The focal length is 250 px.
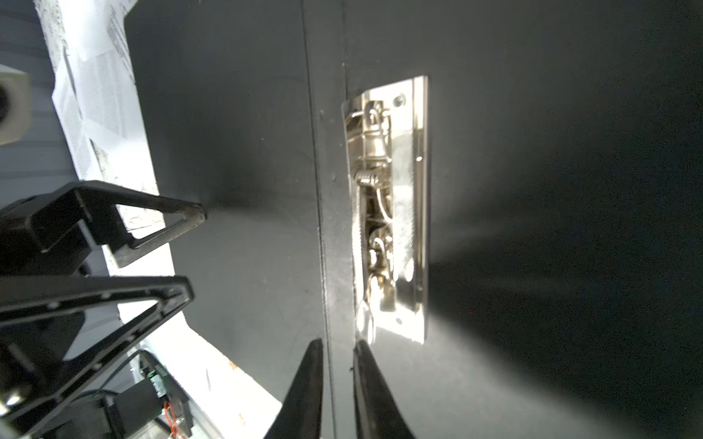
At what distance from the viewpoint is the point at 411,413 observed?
11.8 cm

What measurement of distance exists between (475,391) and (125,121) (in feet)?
1.312

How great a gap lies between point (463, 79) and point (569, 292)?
0.069 metres

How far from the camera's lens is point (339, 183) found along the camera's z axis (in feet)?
0.378

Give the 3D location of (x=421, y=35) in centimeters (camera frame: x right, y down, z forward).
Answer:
(2.8, -5.6, 8.3)

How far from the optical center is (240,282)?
0.193m

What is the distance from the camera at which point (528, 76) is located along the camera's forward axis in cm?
6.9

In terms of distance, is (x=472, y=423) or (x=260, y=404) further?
(x=260, y=404)

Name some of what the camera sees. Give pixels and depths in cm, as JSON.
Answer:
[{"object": "silvery metal clip", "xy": [411, 190], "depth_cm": 9.5}]

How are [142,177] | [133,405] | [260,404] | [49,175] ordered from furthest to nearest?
1. [49,175]
2. [133,405]
3. [142,177]
4. [260,404]

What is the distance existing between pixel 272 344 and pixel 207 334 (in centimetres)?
12.5

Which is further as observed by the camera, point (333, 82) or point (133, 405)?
point (133, 405)

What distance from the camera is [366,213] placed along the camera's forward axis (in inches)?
4.32

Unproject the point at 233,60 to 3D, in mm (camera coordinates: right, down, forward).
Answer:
(-62, -84, 145)

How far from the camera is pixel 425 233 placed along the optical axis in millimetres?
96

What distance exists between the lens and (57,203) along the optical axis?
0.519 feet

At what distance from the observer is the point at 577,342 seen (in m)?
0.075

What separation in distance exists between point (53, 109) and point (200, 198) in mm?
624
